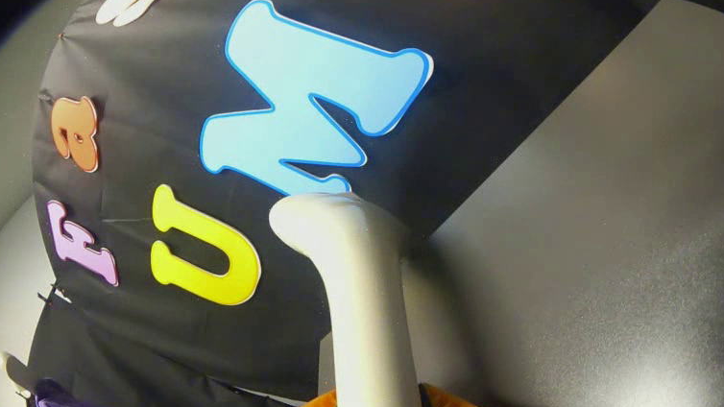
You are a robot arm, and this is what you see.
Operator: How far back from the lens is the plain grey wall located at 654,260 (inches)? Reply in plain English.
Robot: Looking through the camera, the plain grey wall located at 654,260 is about 3.8 inches away.
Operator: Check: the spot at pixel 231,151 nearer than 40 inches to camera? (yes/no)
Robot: yes
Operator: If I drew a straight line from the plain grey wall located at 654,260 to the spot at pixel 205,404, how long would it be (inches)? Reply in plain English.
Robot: From the plain grey wall located at 654,260 to the spot at pixel 205,404 it is 50.0 inches.
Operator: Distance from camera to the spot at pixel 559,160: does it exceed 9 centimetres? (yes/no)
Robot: yes
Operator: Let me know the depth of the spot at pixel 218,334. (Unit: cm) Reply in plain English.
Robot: The z-distance from the camera to the spot at pixel 218,334 is 73.8 centimetres.
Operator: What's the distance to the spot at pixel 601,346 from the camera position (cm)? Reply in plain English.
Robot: The range from the camera to the spot at pixel 601,346 is 10.1 centimetres.
